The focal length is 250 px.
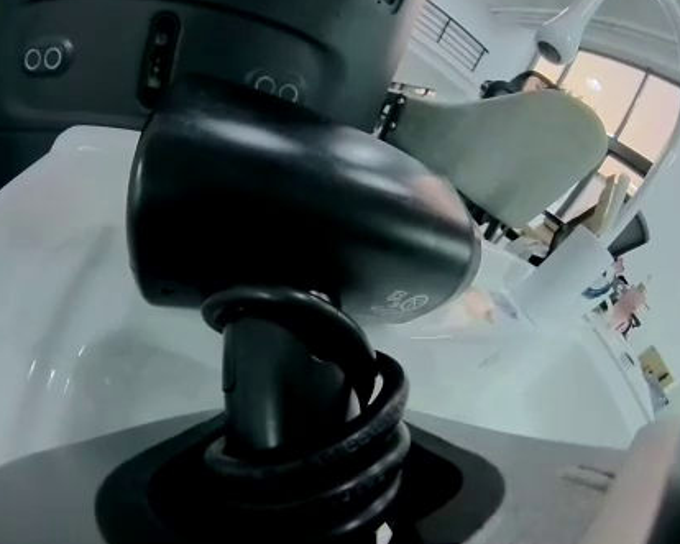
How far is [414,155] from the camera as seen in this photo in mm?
481

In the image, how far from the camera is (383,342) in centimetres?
14.8

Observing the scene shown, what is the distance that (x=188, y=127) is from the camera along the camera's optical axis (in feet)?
0.213

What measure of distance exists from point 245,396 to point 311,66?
0.952 feet

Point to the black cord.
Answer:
(347, 436)

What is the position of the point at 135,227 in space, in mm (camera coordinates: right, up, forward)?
(-69, 16, 67)

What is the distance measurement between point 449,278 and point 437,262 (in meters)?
0.013

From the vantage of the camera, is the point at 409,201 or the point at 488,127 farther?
the point at 488,127

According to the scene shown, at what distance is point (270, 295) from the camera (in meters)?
0.086

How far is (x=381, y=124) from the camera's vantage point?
0.506 metres

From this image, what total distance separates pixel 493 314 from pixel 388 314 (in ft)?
0.560

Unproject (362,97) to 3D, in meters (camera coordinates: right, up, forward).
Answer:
(0.032, 0.216, 0.275)

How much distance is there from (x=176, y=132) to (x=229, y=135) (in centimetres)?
1.7

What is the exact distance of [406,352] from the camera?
14.8cm

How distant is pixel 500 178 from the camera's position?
0.425m

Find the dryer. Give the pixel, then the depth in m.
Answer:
[298, 212], 0.085 m

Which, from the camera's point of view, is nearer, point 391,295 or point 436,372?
point 391,295

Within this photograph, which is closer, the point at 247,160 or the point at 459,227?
the point at 247,160

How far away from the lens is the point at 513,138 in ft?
1.201
